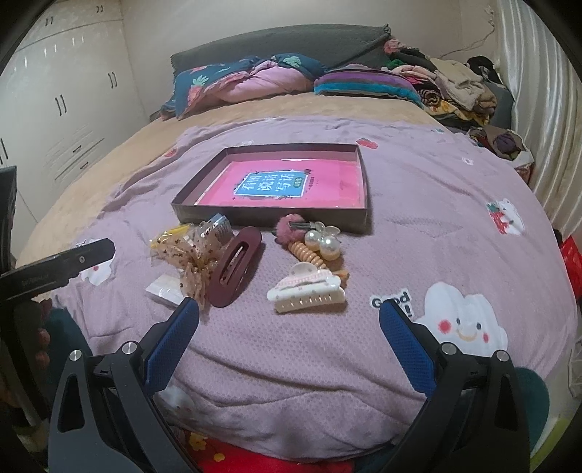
compared to the pearl bead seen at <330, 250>, is the shallow pink-lined box seen at <257, 184> closer to or farther from the camera?
a. closer
b. farther
Answer: b.
Is the maroon clip narrow enough for gripper fingers that max out at 0.05 meters?
a. Yes
b. No
Answer: a.
Hey, how would you shift the maroon clip seen at <231, 268> so it ends up where the shallow pink-lined box seen at <257, 184> is? Use the camera's left/right, up/down and forward/back.
a. right by 0.010 meters, up by 0.134 meters, forward by 0.141 meters
b. right by 0.010 meters, down by 0.134 meters, forward by 0.141 meters
Answer: a.
Given the maroon clip, is the pearl bead left or right of it in the image?
a. left
b. right
Answer: b.
